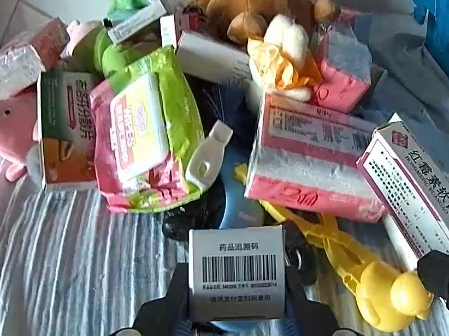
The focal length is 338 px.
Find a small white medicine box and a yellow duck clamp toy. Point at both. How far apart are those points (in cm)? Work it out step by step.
Small white medicine box: pixel (237, 279), depth ≈ 9.1 cm
Yellow duck clamp toy: pixel (387, 295), depth ≈ 20.1 cm
Difference across the image ≈ 11.3 cm
Depth difference = 20.1 - 9.1 = 11.0 cm
Straight-line distance = sqrt(difference across the image^2 + depth difference^2) = sqrt(11.3^2 + 11.0^2) = 15.8 cm
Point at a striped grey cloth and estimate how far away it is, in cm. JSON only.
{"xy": [16, 273], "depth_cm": 26.1}
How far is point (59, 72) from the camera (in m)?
0.318
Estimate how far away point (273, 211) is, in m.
0.250
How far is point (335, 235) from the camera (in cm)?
24.1
